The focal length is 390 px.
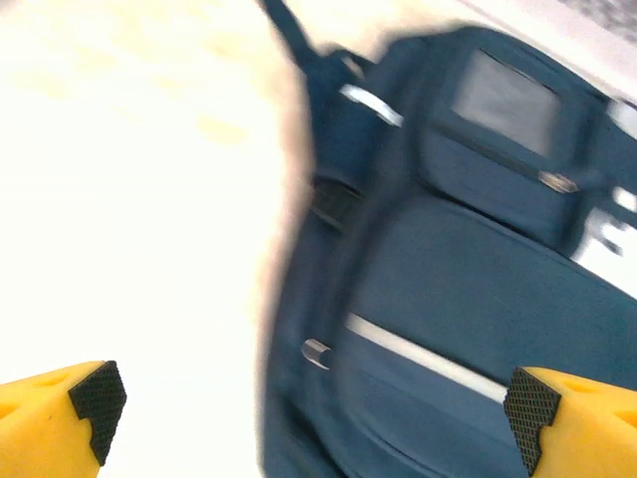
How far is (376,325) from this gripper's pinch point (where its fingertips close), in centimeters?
14.3

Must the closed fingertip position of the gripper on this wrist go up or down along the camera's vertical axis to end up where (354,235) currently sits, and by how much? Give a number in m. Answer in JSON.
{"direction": "up", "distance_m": 0.039}

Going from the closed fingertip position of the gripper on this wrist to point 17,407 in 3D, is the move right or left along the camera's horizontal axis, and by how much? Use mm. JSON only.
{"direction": "left", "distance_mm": 54}

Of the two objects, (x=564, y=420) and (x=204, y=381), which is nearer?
(x=564, y=420)

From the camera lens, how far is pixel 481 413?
229 mm

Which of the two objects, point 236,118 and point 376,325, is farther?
point 236,118

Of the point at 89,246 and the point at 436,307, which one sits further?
the point at 89,246

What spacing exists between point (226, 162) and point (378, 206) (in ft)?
0.489

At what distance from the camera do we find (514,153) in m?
0.297

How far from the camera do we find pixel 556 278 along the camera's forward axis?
0.262 meters

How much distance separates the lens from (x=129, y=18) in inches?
14.12

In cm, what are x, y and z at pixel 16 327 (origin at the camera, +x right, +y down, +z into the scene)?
(-21.6, 6.2, 28.3)

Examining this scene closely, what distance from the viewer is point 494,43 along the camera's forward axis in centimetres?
33.0

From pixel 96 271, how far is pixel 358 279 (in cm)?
20.6

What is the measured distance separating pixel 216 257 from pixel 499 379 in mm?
223

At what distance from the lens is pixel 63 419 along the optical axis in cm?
7.4

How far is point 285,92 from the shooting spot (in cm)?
37.2

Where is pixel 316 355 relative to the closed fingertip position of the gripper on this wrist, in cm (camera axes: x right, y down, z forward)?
(0.2, 3.5, 14.9)

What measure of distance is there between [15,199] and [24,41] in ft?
0.473

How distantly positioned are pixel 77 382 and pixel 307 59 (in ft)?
1.202

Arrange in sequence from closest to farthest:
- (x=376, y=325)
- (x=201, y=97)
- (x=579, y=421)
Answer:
1. (x=579, y=421)
2. (x=376, y=325)
3. (x=201, y=97)

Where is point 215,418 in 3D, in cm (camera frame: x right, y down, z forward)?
(-7.4, 13.4, 29.7)

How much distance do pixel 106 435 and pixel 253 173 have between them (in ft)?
0.913

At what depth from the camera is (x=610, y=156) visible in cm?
31.0

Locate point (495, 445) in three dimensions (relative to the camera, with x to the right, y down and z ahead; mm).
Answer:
(107, 119, 227)

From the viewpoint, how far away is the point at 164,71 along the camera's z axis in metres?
0.353

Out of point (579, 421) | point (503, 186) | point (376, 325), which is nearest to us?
point (579, 421)
